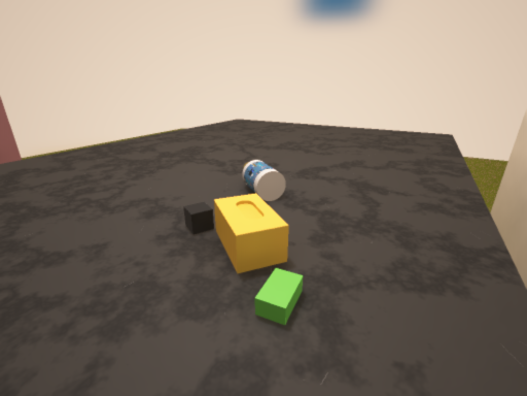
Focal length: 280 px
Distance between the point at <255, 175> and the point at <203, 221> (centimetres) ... 14 centimetres
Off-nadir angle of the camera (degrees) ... 68 deg
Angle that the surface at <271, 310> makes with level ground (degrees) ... 90 deg
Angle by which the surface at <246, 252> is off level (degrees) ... 90 deg
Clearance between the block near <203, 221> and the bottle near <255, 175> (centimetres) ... 10 centimetres
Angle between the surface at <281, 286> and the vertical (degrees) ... 90 deg
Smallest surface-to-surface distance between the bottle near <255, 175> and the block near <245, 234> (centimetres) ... 8 centimetres
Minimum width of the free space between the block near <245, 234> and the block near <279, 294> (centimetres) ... 3 centimetres
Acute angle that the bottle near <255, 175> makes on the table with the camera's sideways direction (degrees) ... 68 deg
